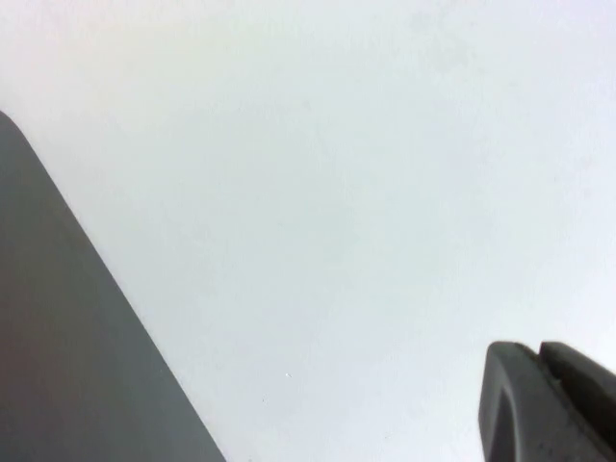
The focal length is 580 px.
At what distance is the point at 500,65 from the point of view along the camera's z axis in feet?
1.008

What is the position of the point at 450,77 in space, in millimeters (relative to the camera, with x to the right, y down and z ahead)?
(74, -84, 311)

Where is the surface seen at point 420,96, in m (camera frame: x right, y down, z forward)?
(0.059, -0.075, 0.314)

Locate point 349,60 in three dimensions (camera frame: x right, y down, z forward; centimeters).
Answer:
(2.1, -9.5, 31.5)

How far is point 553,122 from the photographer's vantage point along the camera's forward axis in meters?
0.310

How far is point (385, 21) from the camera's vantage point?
31.0 centimetres

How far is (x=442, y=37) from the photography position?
0.308m

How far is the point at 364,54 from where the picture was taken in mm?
314

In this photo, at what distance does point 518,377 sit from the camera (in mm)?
97

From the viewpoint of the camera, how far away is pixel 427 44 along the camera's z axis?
0.309 meters

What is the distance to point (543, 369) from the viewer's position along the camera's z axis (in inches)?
3.88

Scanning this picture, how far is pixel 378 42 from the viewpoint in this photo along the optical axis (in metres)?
0.312

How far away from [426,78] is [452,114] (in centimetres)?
2.3
